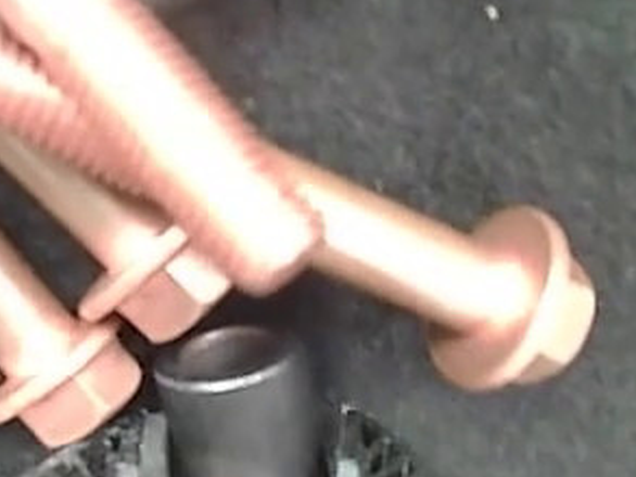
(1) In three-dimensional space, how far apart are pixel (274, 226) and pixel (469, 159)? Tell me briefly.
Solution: Somewhere around 3.1 centimetres.
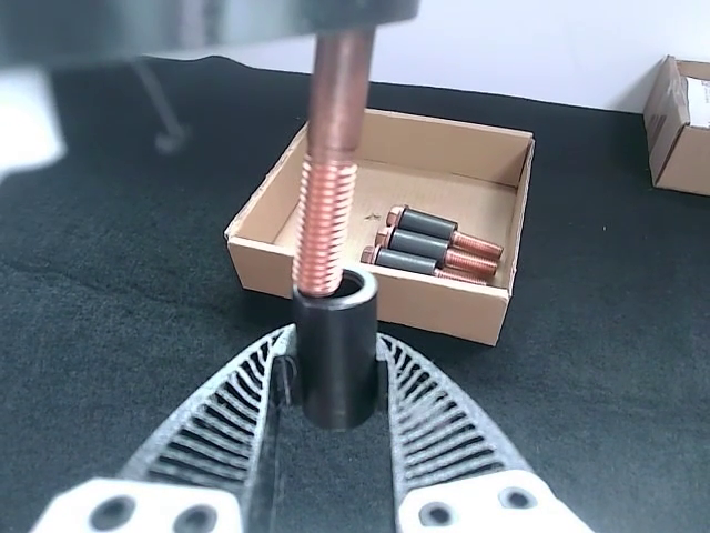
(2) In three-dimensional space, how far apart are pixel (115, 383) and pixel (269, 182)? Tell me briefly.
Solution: Somewhere around 13.6 centimetres.
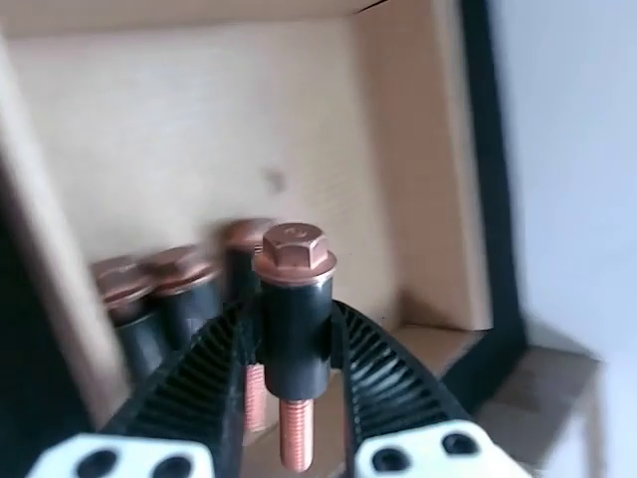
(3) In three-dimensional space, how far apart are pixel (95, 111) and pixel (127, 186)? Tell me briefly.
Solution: Somewhere around 2.7 centimetres.
